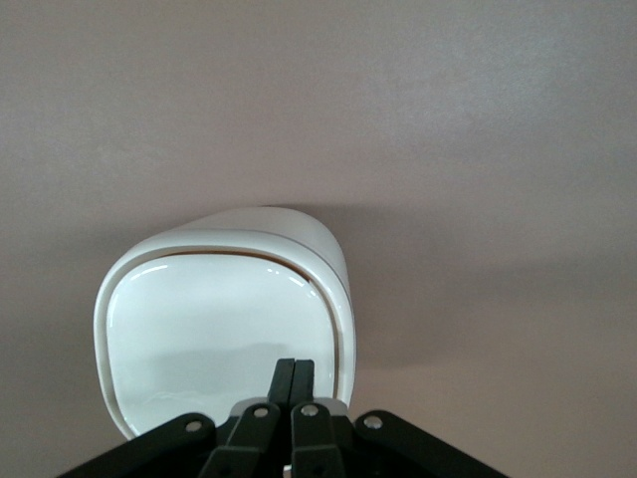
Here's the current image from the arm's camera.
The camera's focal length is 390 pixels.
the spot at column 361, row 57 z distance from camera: 27.6 centimetres
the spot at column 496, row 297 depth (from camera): 30.9 centimetres
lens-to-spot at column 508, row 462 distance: 34.2 centimetres
